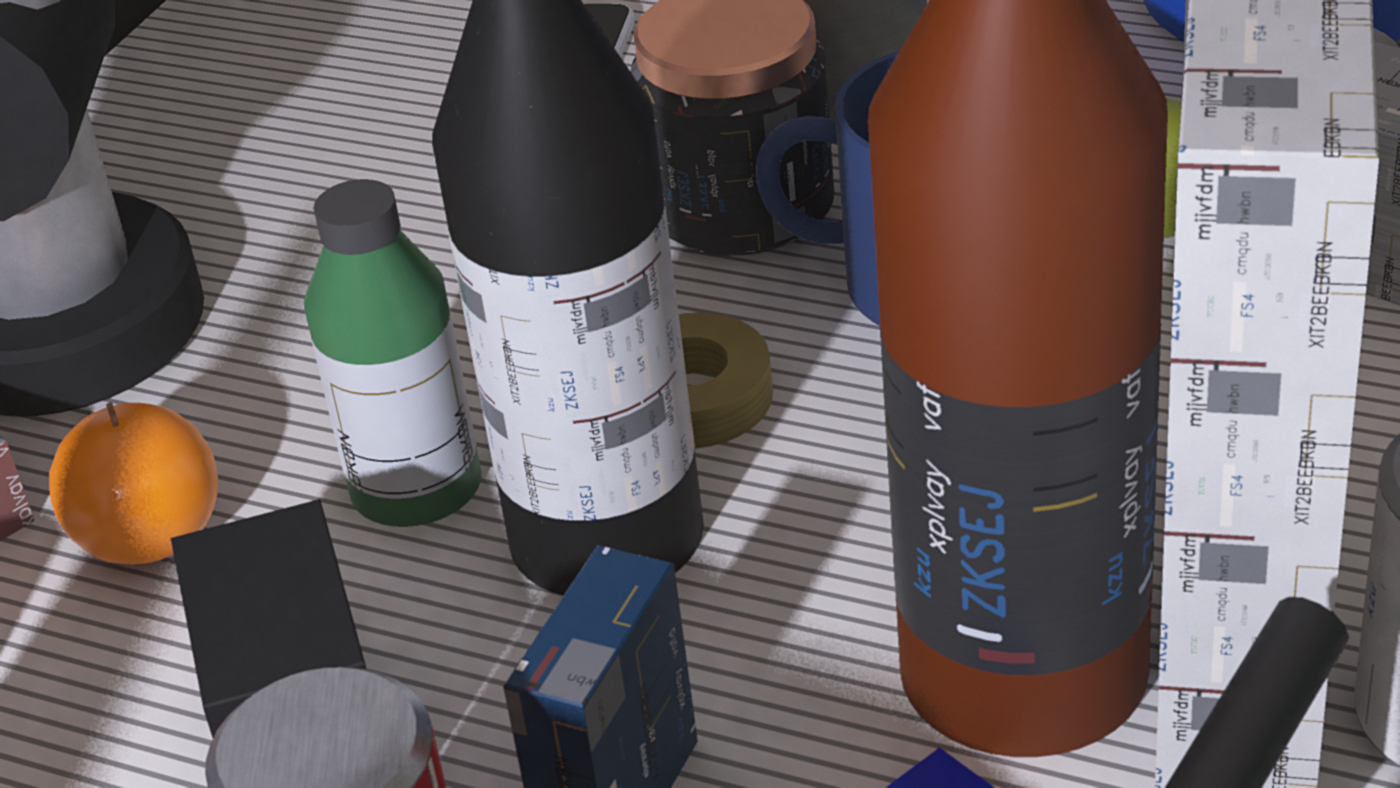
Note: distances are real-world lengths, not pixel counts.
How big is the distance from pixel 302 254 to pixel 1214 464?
53.6cm

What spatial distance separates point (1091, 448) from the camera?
0.748m

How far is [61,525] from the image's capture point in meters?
0.931

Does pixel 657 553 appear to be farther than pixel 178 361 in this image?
No

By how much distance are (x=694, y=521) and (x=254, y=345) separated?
0.245 metres

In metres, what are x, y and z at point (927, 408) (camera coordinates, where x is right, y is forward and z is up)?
(0.070, 0.750, -0.004)

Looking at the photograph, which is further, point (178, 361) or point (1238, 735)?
point (178, 361)

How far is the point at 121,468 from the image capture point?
2.994 ft

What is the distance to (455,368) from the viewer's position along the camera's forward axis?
93.0 cm

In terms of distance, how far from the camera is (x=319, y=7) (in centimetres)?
128.5

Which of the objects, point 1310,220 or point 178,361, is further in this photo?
point 178,361

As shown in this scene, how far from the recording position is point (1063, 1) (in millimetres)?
677

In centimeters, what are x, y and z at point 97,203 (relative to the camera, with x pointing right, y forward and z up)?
(-25.4, 102.3, 8.0)

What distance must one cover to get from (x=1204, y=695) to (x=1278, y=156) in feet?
0.654

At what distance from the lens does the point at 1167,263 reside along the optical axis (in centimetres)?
104.1

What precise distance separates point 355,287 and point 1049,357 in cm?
28.7

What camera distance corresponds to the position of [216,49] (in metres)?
1.260

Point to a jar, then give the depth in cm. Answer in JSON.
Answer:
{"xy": [729, 113], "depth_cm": 102.2}
